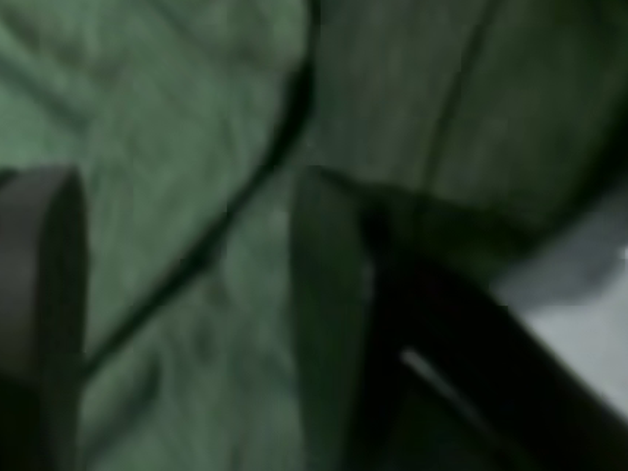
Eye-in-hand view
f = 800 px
**How far is the spot at pixel x=262, y=419 from me, looking through this camera? Reply in plain English.**
Around 16.3cm.

**How far is the spot at pixel x=315, y=51 from me, looking through this camera? Reply in plain English.**
Around 16.0cm.

**How far is the spot at pixel x=434, y=461 from me, looking through this camera? Reply in plain English.**
Around 8.0cm.

**How far is the spot at pixel x=347, y=321 from me, looking through this camera? Reply in plain English.**
Around 9.2cm.

**How far is the spot at pixel x=196, y=56 from me, looking through this camera? Reply in plain English.**
Around 18.5cm.

**How far is the spot at pixel x=603, y=278 from me, looking through this camera? Reply in plain English.**
Around 13.1cm.

**I'm checking: the spot at pixel x=119, y=81 further than 50cm from the camera? (Y/N)**
N

**How much distance lies between the spot at pixel x=434, y=461 and the spot at pixel x=196, y=56, point to point? Reply in plain English.**
Estimated: 12.9cm.

